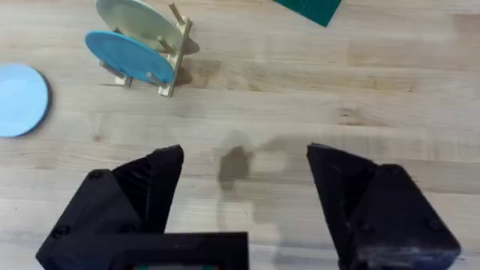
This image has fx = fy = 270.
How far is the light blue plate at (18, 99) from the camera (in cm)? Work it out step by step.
True size ≈ 10.9 cm
Opposite edges: (25, 65), (25, 134)
Apparent size = 134 − 65 = 69 px
Depth = focal length × true size ÷ apparent size = 270 × 10.9 ÷ 69 = 42.7 cm
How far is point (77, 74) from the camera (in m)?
0.431
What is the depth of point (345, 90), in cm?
41.4
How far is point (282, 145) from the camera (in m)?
0.408
